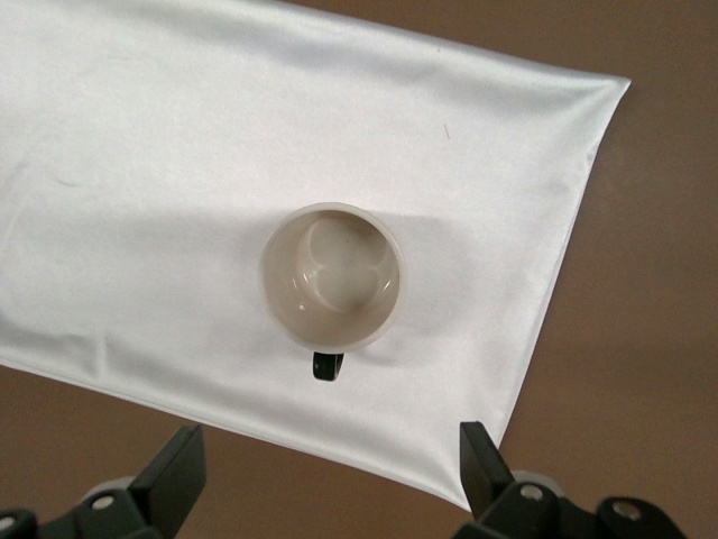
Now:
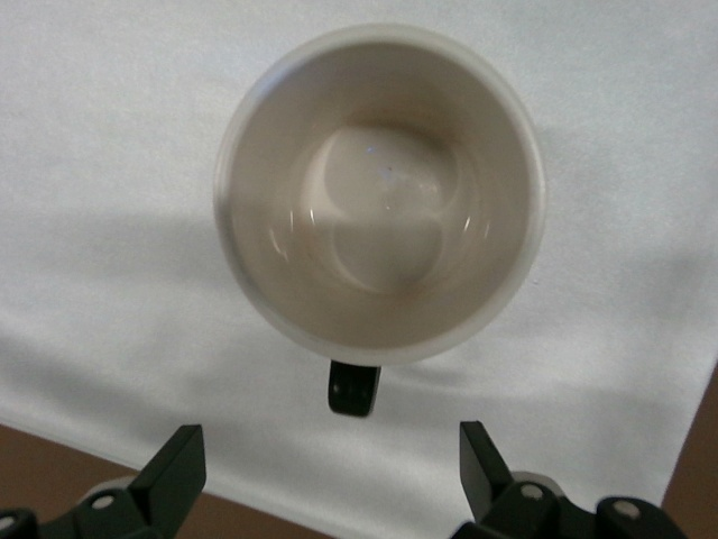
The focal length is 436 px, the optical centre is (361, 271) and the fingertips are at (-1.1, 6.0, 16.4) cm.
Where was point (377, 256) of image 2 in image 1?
[341, 291]
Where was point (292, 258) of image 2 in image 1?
[293, 296]
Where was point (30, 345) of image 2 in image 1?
[130, 347]
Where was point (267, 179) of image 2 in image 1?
[280, 257]
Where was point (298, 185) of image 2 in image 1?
[295, 251]
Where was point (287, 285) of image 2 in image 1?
[291, 314]
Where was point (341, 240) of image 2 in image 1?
[321, 282]
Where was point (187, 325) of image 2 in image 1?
[227, 332]
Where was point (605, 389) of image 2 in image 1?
[473, 365]
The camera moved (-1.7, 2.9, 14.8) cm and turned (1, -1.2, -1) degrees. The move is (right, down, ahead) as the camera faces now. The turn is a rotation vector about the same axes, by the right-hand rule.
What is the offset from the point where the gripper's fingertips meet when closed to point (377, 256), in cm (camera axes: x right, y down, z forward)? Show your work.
In image 1: (341, 291)
Lens distortion: small
Without the rotation = (341, 291) rotated by (-1, 1.2, 1) degrees = (350, 298)
Shift in y = 298 - 256 = 42 px
Pixels from centre = 298 - 271 = 27 px
Depth = (focal length · move down - pixels from centre · move ahead) / shift = (436 · 2.9 - 27 · 14.8) / 42 = (1264.4 - 399.6) / 42 = 864.8 / 42 = 20.6 cm
Right of the camera = (x - centre x) · depth / focal length = (377 - 361) · 20.6 / 436 = 0.8 cm
Down from the camera = (y - centre y) · depth / focal length = (256 - 271) · 20.6 / 436 = -0.7 cm
Offset = (right, down, depth) - fingertips = (0.8, -0.7, 20.6) - (-1.1, 6.0, 16.4) = (1.9, -6.7, 4.2) cm
Would closing now pinch that exact spot? no
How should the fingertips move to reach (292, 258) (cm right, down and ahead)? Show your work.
In image 1: (293, 296)
Lens distortion: small
Without the rotation = (293, 296) rotated by (-1, 1.2, 1) degrees = (302, 302)
Shift in y = 302 - 258 = 44 px
Pixels from centre = 302 - 271 = 31 px
Depth = (focal length · move down - pixels from centre · move ahead) / shift = (436 · 2.9 - 31 · 14.8) / 44 = (1264.4 - 458.8) / 44 = 805.6 / 44 = 18.3 cm
Right of the camera = (x - centre x) · depth / focal length = (292 - 361) · 18.3 / 436 = -2.9 cm
Down from the camera = (y - centre y) · depth / focal length = (258 - 271) · 18.3 / 436 = -0.5 cm
Offset = (right, down, depth) - fingertips = (-2.9, -0.5, 18.3) - (-1.1, 6.0, 16.4) = (-1.8, -6.5, 1.9) cm
Would closing now pinch that exact spot? no
